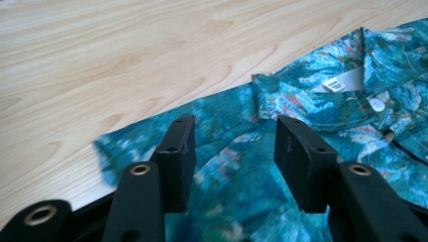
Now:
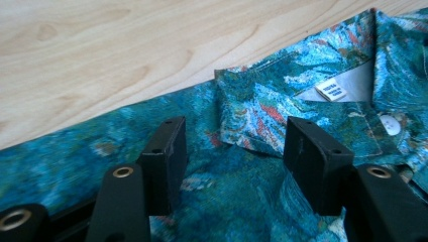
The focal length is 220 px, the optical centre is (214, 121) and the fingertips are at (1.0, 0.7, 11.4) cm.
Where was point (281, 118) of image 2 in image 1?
[298, 103]
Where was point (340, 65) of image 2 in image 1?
[339, 68]
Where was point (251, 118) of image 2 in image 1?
[279, 103]
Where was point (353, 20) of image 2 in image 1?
[348, 36]
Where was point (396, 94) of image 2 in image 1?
[382, 82]
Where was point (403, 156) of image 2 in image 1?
[387, 125]
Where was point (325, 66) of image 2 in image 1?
[328, 69]
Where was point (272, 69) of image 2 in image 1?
[289, 74]
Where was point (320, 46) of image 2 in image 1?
[323, 56]
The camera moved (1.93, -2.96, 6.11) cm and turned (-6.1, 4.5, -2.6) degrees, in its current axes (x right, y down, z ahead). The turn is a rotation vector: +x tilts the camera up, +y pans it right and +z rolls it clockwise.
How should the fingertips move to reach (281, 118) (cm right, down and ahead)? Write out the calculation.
Match in image 1: (298, 103)
Lens distortion: small
With the camera's turn undone = (298, 103) rotated by (6.1, -4.5, 2.6) degrees = (281, 83)
Parallax in y = 83 - 118 = -35 px
Pixels from centre = 83 - 121 = -38 px
Depth = (focal length · move down - pixels from centre · move ahead) / parallax = (220 · (-2.96) - (-38) · 6.11) / (-35) = (-651.2 - (-232.18)) / (-35) = -419.02 / (-35) = 12.0 cm
Right of the camera = (x - centre x) · depth / focal length = (281 - 214) · 12.0 / 220 = 3.7 cm
Down from the camera = (y - centre y) · depth / focal length = (118 - 121) · 12.0 / 220 = -0.2 cm
Offset = (right, down, depth) - fingertips = (3.7, -0.2, 12.0) - (1.0, 0.7, 11.4) = (2.7, -0.9, 0.6) cm
Is that point where the fingertips would close? maybe
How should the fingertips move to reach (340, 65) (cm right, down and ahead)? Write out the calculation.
Match in image 1: (339, 68)
Lens distortion: small
With the camera's turn undone = (339, 68) rotated by (6.1, -4.5, 2.6) degrees = (323, 51)
Parallax in x = 323 - 340 = -17 px
Pixels from centre = 323 - 214 = 109 px
Depth = (focal length · move right - pixels from centre · move ahead) / parallax = (220 · 1.93 - 109 · 6.11) / (-17) = (424.6 - 665.99) / (-17) = -241.39 / (-17) = 14.2 cm
Right of the camera = (x - centre x) · depth / focal length = (340 - 214) · 14.2 / 220 = 8.1 cm
Down from the camera = (y - centre y) · depth / focal length = (65 - 121) · 14.2 / 220 = -3.6 cm
Offset = (right, down, depth) - fingertips = (8.1, -3.6, 14.2) - (1.0, 0.7, 11.4) = (7.1, -4.3, 2.8) cm
Is that point where the fingertips would close? no
